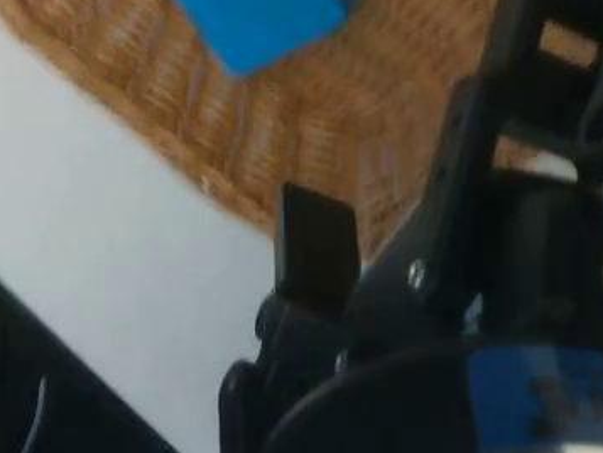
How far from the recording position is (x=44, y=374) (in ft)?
4.05

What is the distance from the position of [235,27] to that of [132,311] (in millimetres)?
241

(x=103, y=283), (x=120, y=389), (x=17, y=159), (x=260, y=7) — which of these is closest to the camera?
(x=260, y=7)

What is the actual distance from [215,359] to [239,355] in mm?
15

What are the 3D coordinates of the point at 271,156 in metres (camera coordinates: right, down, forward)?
(-0.012, -0.028, 0.413)

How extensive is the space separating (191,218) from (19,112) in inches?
3.78

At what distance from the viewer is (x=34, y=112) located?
0.48 metres

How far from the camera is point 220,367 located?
556mm

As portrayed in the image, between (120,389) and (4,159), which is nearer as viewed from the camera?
(4,159)

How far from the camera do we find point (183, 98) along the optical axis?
0.40 m

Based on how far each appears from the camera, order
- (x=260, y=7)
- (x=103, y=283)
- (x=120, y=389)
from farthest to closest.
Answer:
(x=120, y=389) > (x=103, y=283) > (x=260, y=7)

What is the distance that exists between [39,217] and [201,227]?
8.8 cm

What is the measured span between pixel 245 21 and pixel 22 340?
976mm

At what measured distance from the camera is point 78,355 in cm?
58.0

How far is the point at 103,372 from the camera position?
583 mm

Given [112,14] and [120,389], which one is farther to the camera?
[120,389]

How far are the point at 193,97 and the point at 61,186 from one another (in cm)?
13.1

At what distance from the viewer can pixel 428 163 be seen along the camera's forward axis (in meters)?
0.39

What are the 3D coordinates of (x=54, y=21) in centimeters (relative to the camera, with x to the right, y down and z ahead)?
(-9.1, -7.6, 37.4)

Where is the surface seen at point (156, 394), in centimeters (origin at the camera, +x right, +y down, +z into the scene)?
(-8.3, 9.6, 58.4)

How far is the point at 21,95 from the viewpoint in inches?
18.60

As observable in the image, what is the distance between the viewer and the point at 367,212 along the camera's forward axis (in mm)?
406

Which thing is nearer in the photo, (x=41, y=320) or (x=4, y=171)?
(x=4, y=171)
